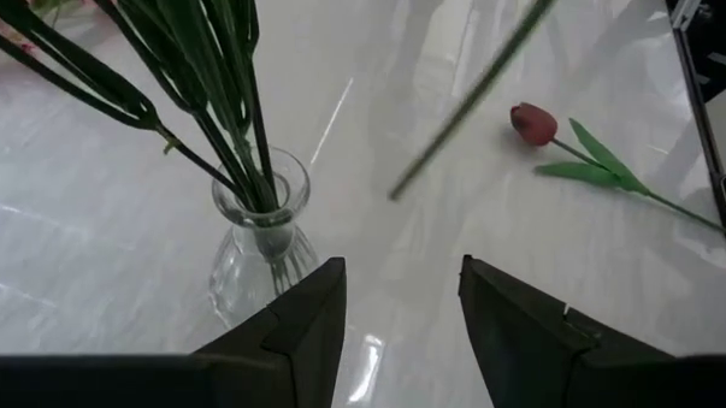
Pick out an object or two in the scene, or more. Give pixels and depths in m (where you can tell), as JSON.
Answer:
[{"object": "dark red bud", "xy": [535, 123], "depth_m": 0.372}, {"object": "vase", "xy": [261, 226]}]

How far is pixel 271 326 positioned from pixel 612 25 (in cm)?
64.6

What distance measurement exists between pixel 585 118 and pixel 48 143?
1.649 feet

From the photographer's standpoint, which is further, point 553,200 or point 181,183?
point 553,200

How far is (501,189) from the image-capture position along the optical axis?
0.35 meters

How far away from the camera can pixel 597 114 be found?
43.3cm

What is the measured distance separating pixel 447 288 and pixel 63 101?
335mm

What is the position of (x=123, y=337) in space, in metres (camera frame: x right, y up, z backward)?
(-0.149, -0.083, -0.243)

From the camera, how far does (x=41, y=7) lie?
322mm

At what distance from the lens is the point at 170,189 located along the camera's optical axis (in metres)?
0.29

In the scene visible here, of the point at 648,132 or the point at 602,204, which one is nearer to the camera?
the point at 602,204

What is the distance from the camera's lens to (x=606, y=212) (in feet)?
1.20

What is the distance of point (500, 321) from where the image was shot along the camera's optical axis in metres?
0.08

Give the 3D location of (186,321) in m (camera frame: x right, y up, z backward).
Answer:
(-0.115, -0.077, -0.254)

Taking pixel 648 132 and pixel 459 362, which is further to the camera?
pixel 648 132

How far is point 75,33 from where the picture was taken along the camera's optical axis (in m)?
0.34

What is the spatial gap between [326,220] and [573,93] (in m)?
0.34

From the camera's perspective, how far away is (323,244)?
0.30 meters
